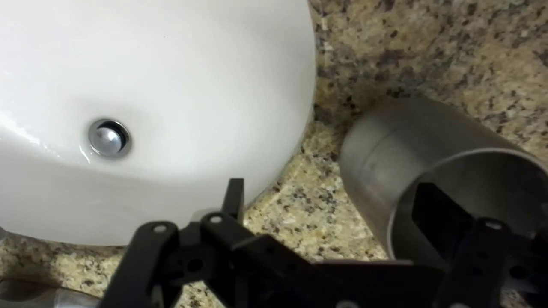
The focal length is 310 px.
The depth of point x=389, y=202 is 0.146 m.
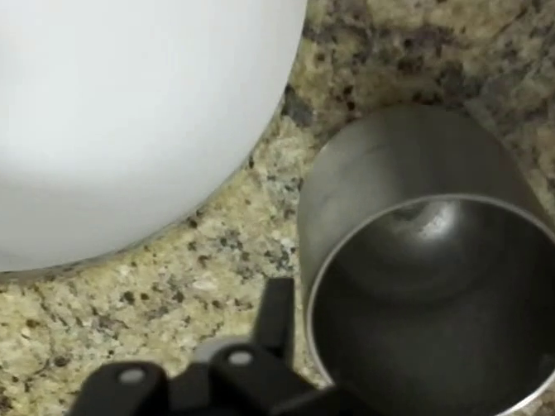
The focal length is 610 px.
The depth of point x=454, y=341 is 0.220 m.
